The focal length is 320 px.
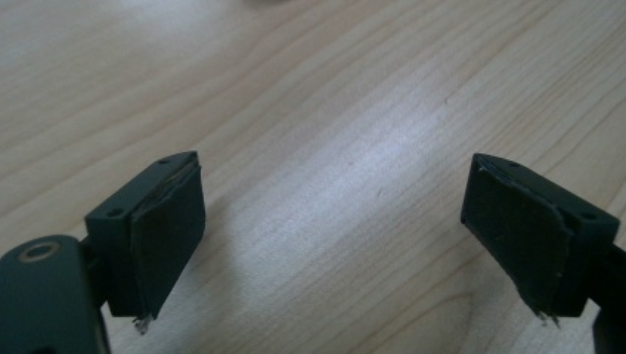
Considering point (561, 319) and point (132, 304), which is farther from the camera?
point (561, 319)

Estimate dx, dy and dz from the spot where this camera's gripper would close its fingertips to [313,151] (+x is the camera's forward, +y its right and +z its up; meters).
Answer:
(0.011, -0.010, 0.016)

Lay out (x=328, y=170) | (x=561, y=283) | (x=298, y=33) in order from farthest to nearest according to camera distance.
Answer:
(x=298, y=33), (x=328, y=170), (x=561, y=283)

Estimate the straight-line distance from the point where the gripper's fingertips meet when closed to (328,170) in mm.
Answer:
13

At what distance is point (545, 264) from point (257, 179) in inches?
3.46

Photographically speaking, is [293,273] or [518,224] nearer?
[518,224]

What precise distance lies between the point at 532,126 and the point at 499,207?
0.071m

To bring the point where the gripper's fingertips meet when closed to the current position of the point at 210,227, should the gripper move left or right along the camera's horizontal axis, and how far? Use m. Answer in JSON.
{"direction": "left", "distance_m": 0.045}

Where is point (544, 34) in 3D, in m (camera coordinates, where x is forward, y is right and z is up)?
(0.151, 0.111, 0.068)

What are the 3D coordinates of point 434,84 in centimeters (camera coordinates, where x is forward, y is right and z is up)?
(13.8, 5.3, 4.0)

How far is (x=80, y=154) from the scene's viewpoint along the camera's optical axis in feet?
0.391

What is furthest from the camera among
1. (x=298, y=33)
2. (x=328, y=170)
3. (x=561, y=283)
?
(x=298, y=33)

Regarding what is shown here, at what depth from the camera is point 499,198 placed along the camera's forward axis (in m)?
0.082

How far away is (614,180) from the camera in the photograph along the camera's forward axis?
0.122 metres

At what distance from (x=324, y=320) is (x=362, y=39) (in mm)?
120

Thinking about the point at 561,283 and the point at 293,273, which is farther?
the point at 293,273

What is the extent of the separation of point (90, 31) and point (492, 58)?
18.3 cm

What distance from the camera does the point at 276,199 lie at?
0.115 m

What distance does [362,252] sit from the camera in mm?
108

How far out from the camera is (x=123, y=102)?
0.129 metres

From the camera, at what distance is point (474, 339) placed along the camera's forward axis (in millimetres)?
99

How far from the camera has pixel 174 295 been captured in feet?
0.332

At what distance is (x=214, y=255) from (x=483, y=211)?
0.084 metres

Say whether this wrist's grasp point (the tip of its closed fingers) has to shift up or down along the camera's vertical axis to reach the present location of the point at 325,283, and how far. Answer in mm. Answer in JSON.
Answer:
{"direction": "down", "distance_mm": 28}

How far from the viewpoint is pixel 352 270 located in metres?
0.106

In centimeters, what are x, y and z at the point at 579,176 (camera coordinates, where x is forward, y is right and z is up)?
(12.3, 10.4, 0.0)

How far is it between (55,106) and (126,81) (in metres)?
0.028
